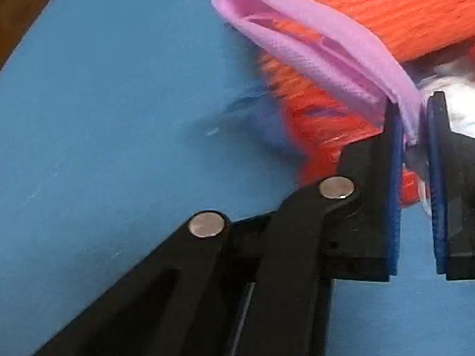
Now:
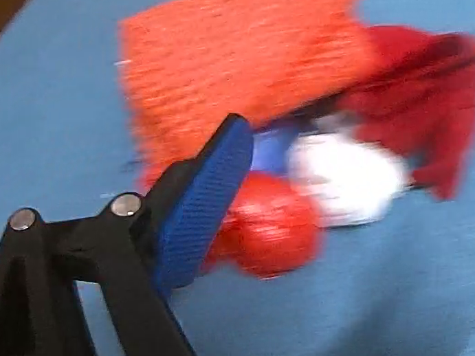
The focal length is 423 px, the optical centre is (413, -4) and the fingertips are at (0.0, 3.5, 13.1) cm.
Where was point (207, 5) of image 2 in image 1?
out of view
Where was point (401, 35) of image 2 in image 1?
out of view
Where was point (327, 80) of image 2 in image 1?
[461, 28]
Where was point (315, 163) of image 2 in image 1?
[451, 101]
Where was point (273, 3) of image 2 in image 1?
out of view
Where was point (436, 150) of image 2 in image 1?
out of view
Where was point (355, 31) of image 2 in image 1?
out of view
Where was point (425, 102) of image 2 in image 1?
out of view
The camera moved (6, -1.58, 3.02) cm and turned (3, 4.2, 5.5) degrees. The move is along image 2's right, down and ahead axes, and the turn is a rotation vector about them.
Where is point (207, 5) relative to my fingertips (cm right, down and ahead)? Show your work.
Match in image 1: out of view, so can't triangulate
Estimated depth ≈ 21.5 cm
Right of the camera ≈ -11.5 cm
Down from the camera ≈ 0.5 cm
From the fingertips = (right, down, depth) - fingertips = (-11.5, 0.5, 21.5) - (0.0, 3.5, 13.1) = (-11.5, -3.0, 8.4) cm
If I closed now, would that point be between the fingertips? no
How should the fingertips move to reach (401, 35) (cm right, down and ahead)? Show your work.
Match in image 1: out of view, so can't triangulate
Estimated depth ≈ 26.0 cm
Right of the camera = (x - centre x) * depth / focal length = (401 - 413) * 26.0 / 423 = -0.7 cm
Down from the camera = (y - centre y) * depth / focal length = (35 - (-4)) * 26.0 / 423 = 2.4 cm
From the fingertips = (right, down, depth) - fingertips = (-0.7, 2.4, 26.0) - (0.0, 3.5, 13.1) = (-0.7, -1.1, 12.9) cm
If I closed now, would that point be between the fingertips? no
